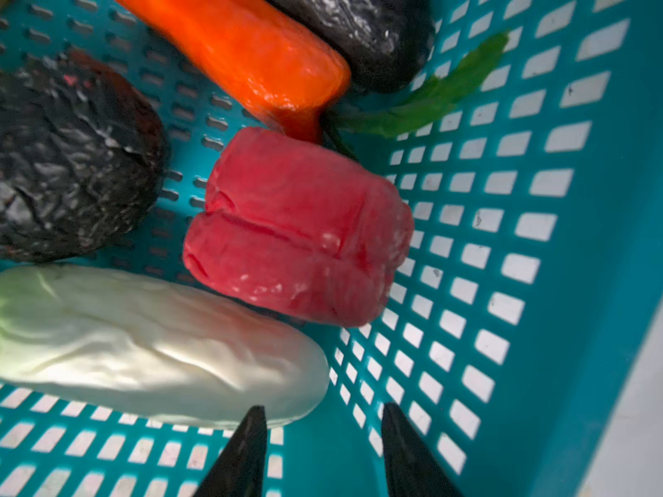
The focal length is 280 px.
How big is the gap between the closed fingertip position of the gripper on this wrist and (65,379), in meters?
0.096

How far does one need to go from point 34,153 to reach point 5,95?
1.9cm

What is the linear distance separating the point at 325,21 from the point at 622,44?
0.104 m

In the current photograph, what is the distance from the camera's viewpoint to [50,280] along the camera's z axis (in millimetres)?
111

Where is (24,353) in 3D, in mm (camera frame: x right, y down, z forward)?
(-113, 36, 97)

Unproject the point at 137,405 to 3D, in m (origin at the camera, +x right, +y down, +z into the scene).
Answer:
(-0.079, 0.060, 0.108)

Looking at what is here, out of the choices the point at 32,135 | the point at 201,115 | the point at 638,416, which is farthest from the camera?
the point at 638,416

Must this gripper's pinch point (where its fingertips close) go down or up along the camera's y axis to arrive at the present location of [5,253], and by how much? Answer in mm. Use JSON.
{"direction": "up", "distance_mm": 53}

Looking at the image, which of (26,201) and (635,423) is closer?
(26,201)

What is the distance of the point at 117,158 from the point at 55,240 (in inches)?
1.57

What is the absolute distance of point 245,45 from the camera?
4.74 inches

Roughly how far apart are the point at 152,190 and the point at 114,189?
0.058ft

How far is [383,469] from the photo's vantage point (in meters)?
0.129

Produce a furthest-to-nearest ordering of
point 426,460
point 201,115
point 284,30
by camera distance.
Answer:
1. point 201,115
2. point 284,30
3. point 426,460

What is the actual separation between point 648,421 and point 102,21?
437 millimetres

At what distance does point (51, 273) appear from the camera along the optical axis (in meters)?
0.113

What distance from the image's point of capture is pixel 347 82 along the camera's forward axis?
13.1 centimetres

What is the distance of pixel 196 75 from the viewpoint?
0.491 feet

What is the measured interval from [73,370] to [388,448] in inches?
4.60

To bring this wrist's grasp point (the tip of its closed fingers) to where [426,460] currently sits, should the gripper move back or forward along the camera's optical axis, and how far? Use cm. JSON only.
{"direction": "back", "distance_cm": 2.4}

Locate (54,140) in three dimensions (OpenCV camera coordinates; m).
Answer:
(-0.093, -0.034, 0.091)

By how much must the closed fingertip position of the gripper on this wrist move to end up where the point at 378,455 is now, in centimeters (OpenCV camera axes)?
(2.8, 4.1, 4.3)

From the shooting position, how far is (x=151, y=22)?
0.126m

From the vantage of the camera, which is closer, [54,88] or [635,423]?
[54,88]

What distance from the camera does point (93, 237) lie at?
0.375ft

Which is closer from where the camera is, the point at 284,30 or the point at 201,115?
the point at 284,30

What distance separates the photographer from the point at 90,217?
106 millimetres
